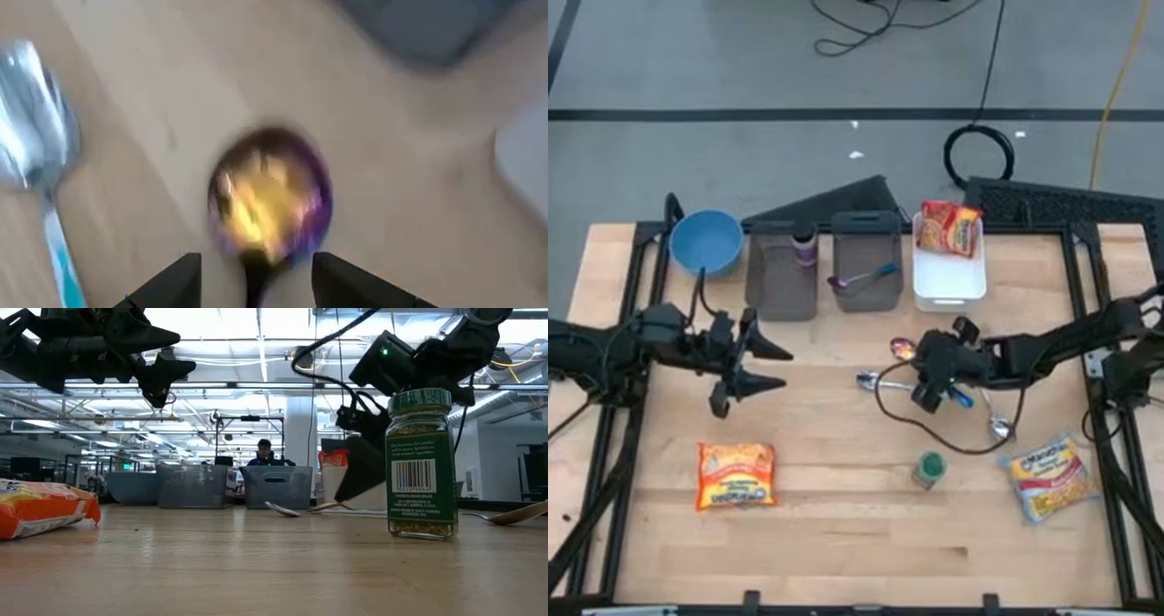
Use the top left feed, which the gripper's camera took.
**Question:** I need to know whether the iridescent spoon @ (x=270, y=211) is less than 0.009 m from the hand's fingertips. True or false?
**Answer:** False.

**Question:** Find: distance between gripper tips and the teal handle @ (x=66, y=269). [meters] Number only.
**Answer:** 0.060

